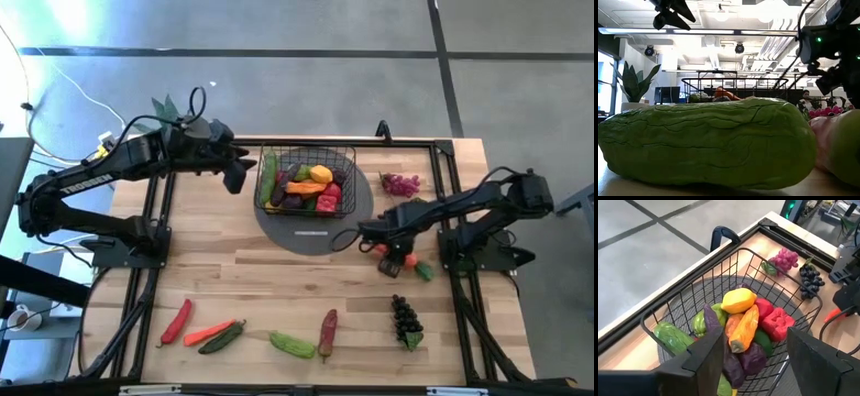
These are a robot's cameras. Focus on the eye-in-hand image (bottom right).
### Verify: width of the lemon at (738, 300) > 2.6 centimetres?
yes

